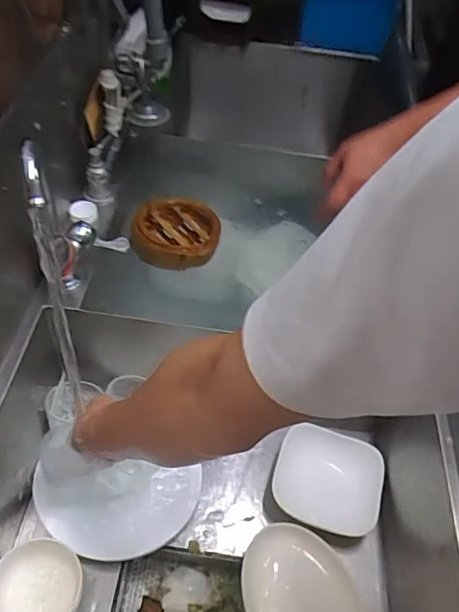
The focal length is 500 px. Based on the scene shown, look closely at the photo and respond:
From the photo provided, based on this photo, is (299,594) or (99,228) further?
(99,228)

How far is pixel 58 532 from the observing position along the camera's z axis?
2.017 feet

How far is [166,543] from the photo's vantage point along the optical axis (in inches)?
24.86

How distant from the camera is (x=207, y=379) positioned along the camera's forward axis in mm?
338

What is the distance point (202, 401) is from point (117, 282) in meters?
0.49

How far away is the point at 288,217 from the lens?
0.91 m

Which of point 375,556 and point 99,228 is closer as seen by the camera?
point 375,556

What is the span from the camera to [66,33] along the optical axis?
712 millimetres

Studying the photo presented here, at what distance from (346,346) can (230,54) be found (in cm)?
120.3

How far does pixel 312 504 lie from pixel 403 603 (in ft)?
0.54

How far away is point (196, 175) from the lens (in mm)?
972

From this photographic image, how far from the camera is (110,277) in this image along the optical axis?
789 millimetres

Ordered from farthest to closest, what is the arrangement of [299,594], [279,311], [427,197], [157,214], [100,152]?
[157,214]
[100,152]
[299,594]
[279,311]
[427,197]

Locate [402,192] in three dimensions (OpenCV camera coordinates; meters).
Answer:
(0.068, -0.044, 0.207)

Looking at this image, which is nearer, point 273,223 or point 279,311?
point 279,311

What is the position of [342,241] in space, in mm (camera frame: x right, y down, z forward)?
(51, -28, 235)

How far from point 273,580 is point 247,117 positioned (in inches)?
45.92

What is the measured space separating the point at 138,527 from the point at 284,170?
27.09 inches

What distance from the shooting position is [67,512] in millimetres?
636

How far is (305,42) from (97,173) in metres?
0.74

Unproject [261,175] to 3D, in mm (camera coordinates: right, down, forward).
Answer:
(59, -245, 985)

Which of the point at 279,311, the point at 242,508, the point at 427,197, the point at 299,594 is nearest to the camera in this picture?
the point at 427,197

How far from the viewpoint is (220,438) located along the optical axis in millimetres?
341
